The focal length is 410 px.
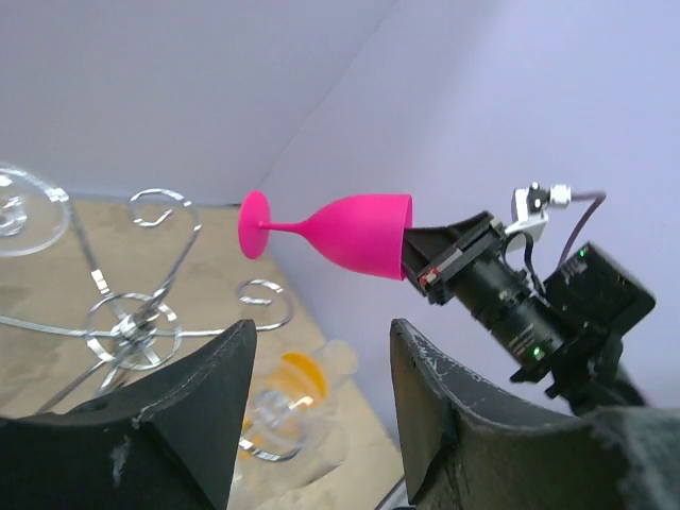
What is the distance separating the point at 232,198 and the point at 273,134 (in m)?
0.202

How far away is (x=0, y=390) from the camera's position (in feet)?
1.521

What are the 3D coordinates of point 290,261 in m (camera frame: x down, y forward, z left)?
(0.008, 1.008, 0.133)

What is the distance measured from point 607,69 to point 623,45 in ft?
0.128

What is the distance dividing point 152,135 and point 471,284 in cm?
64.1

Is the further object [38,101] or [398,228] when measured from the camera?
[38,101]

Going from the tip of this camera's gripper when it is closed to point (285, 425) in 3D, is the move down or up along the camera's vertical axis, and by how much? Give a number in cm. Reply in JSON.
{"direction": "down", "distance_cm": 8.2}

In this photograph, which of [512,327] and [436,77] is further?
[436,77]

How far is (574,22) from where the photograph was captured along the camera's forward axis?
2.221ft

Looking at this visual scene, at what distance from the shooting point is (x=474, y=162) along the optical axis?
2.534 ft

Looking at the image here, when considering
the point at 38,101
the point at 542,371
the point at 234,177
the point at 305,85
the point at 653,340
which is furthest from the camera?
the point at 234,177

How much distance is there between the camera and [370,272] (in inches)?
15.89

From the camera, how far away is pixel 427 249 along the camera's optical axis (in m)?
0.411

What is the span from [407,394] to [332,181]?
86.2 cm

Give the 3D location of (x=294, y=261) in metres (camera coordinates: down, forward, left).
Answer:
(0.008, 1.002, 0.122)

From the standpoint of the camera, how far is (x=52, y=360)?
0.519 m

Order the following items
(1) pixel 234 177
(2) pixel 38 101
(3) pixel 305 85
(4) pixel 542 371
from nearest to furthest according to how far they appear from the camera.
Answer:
(4) pixel 542 371, (2) pixel 38 101, (3) pixel 305 85, (1) pixel 234 177

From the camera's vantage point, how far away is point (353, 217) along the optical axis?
38.9cm

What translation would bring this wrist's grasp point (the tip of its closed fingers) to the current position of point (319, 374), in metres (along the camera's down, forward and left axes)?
(0.137, 0.431, 0.028)

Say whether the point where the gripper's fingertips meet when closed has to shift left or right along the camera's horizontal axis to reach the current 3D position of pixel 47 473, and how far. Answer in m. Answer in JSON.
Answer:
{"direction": "left", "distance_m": 0.026}

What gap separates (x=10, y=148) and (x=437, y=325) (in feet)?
2.531

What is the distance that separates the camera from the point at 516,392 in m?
0.740

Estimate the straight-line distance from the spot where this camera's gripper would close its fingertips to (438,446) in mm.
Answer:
77

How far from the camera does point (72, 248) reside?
25.48 inches

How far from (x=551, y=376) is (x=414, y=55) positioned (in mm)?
687

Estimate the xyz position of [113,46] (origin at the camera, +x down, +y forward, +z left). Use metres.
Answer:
(-0.305, 0.586, 0.334)

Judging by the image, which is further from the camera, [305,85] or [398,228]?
[305,85]
